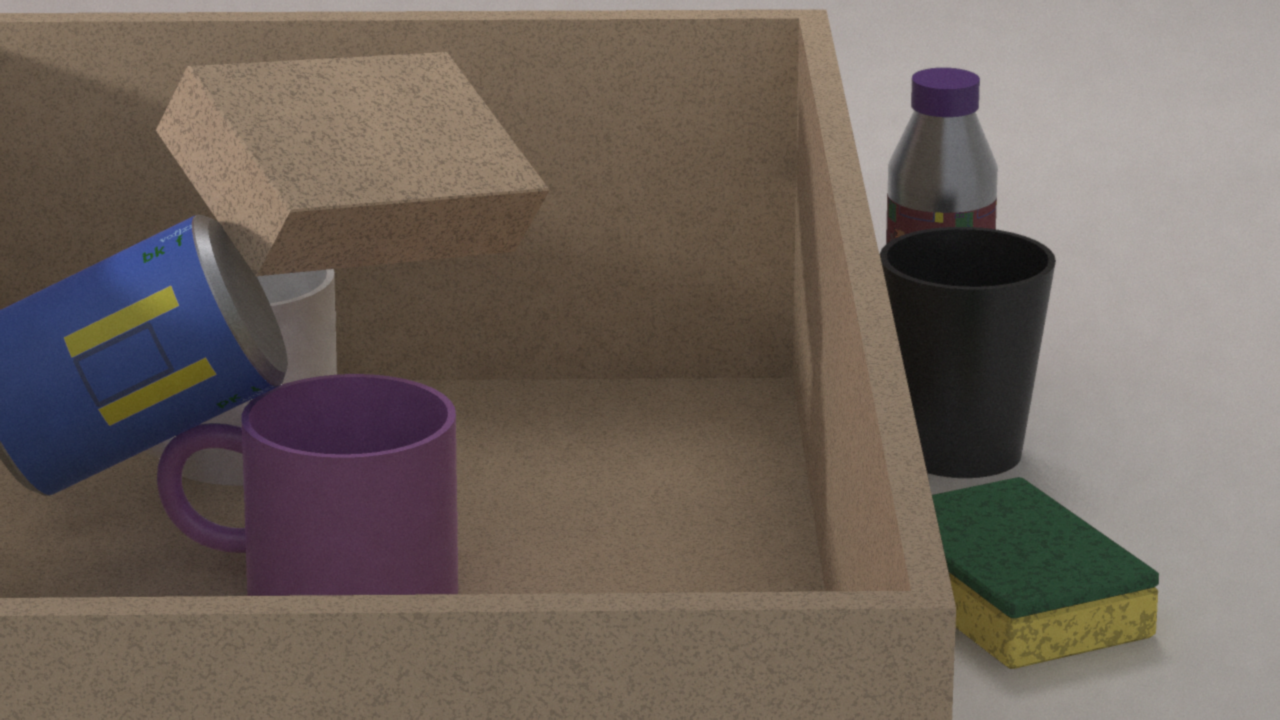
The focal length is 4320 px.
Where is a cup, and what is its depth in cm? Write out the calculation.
Position in the image: (969, 340)
Edge pixels: (961, 227), (1012, 468)
Apparent span = sqrt((1012 - 961)^2 + (468 - 227)^2) = 246 px
True span: about 10.6 cm
Depth = focal length * true span / apparent span = 4320 * 10.6 / 246 = 186.1 cm
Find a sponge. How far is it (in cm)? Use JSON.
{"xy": [1039, 576], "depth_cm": 166.9}
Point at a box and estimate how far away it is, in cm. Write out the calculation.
Position in the image: (350, 161)
Edge pixels: (185, 173), (522, 154)
Apparent span = sqrt((522 - 185)^2 + (173 - 154)^2) = 338 px
True span: about 14.1 cm
Depth = focal length * true span / apparent span = 4320 * 14.1 / 338 = 180.2 cm
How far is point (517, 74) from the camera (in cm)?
186.2
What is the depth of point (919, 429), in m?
1.82
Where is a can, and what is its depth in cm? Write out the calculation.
Position in the image: (132, 355)
Edge pixels: (82, 270), (163, 440)
Apparent span = sqrt((163 - 82)^2 + (440 - 270)^2) = 188 px
True span: about 7.3 cm
Depth = focal length * true span / apparent span = 4320 * 7.3 / 188 = 167.7 cm
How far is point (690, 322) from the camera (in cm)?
190.8
